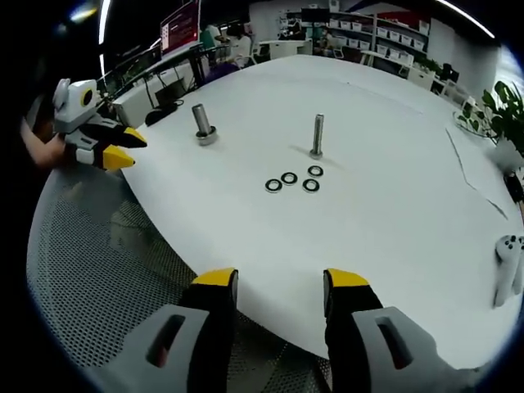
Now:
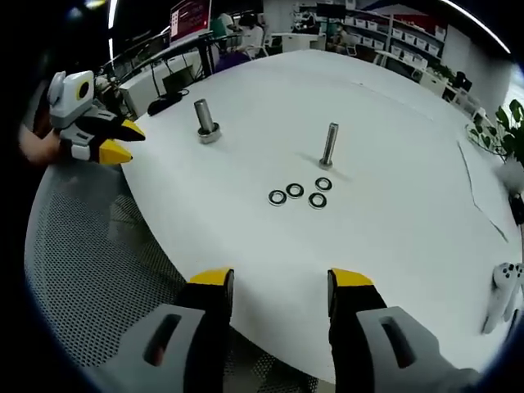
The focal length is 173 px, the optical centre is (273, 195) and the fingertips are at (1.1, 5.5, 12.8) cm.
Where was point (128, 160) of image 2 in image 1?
[131, 164]
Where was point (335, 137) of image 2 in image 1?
[321, 127]
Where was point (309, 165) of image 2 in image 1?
[300, 156]
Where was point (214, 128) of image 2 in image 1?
[211, 130]
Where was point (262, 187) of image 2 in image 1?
[258, 178]
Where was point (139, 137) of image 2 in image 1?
[141, 143]
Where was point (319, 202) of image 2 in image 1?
[313, 186]
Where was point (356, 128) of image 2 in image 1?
[344, 121]
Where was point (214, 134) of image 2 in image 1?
[211, 136]
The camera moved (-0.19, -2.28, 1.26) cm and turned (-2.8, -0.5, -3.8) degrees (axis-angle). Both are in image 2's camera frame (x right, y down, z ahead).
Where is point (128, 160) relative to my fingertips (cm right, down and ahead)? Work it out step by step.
Same point in image 1: (131, 164)
Lens distortion: too large to triangulate
Depth by eye ≈ 16.4 cm
Right of the camera ≈ -18.9 cm
Down from the camera ≈ -4.6 cm
Offset = (right, down, depth) - fingertips = (-18.9, -4.6, 16.4) - (1.1, 5.5, 12.8) = (-20.0, -10.1, 3.6) cm
Between the fingers? no
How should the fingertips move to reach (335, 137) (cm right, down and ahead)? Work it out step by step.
Same point in image 1: (321, 127)
Lens distortion: small
Corrected for the turn = (321, 127) rotated by (2.8, 0.5, 3.8) degrees = (328, 120)
Disparity in y = 120 - 137 = -17 px
Pixels from centre = 120 - 195 = -75 px
Depth = (focal length * move down - pixels from centre * move ahead) / disparity = (173 * (-2.28) - (-75) * 1.26) / (-17) = (-394.44 - (-94.5)) / (-17) = -299.94 / (-17) = 17.6 cm
Right of the camera ≈ 6.9 cm
Down from the camera ≈ -6.5 cm
Offset = (right, down, depth) - fingertips = (6.9, -6.5, 17.6) - (1.1, 5.5, 12.8) = (5.8, -12.0, 4.8) cm
Between the fingers? no
